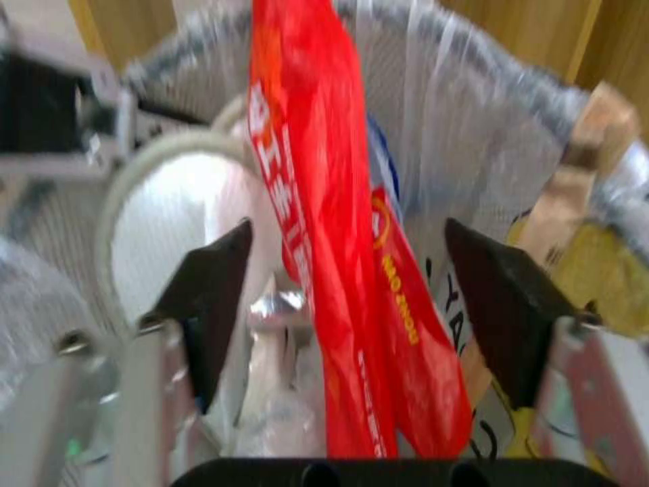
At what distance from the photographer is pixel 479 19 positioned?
1.894 ft

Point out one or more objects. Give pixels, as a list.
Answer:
- red packet (317,224)
- white slipper (169,224)

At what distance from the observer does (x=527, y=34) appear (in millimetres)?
484

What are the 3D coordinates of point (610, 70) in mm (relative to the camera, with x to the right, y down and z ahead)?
(412, -183, 467)

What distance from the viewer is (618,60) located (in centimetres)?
45.4

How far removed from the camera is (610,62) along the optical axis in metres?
0.47

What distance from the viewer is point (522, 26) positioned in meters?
0.49

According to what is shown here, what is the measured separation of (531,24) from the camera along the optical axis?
0.48m

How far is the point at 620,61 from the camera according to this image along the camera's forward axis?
1.483ft

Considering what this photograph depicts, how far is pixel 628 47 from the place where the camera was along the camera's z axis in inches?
17.36

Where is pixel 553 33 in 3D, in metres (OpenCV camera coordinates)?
(0.313, -0.212, 0.443)
